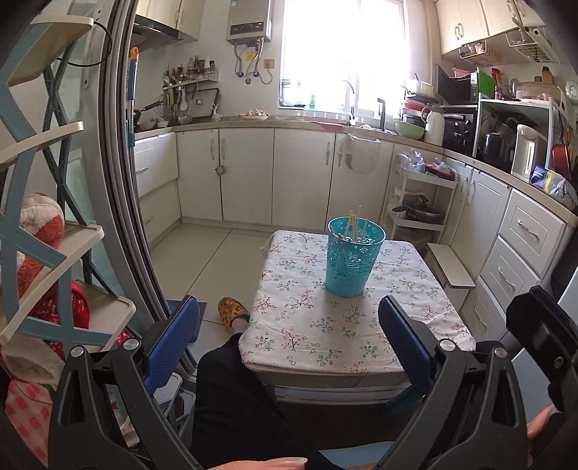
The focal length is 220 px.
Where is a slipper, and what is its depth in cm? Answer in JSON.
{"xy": [231, 309], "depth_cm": 88.6}
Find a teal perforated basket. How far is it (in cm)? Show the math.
Pixel: (350, 261)
Edges: (327, 256), (376, 258)
Apparent span = sqrt((376 - 327)**2 + (258 - 256)**2) = 49 px
Physical span ~ 10.8 cm
Distance from the camera = focal length * physical span / apparent span = 220 * 10.8 / 49 = 48.5 cm
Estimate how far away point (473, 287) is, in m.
0.753
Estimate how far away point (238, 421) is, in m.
0.248
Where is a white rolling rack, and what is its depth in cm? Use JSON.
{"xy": [111, 319], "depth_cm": 28.8}
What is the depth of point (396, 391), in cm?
61.7
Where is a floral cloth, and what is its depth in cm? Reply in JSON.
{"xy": [302, 330], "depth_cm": 41.5}
